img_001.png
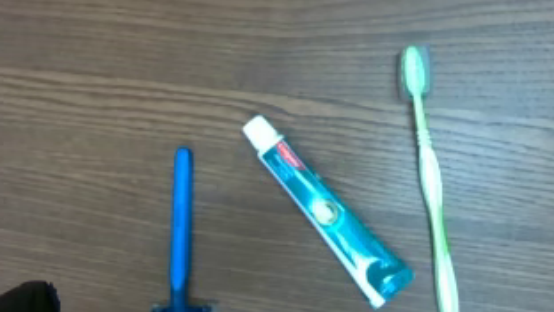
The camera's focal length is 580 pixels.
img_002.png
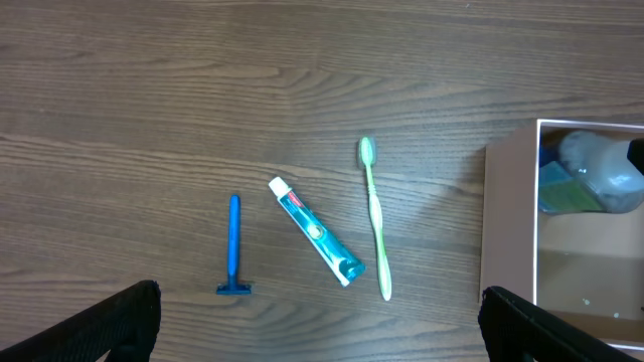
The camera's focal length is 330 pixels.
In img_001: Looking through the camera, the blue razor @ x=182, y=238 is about 0.388 meters away.
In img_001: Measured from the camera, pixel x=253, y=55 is 0.405 meters away.
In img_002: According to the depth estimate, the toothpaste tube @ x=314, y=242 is 0.370 meters from the camera.
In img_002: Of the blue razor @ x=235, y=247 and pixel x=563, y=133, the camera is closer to pixel x=563, y=133.
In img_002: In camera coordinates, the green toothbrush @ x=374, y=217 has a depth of 0.375 meters.
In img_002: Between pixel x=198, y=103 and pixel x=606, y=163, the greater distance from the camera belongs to pixel x=198, y=103.
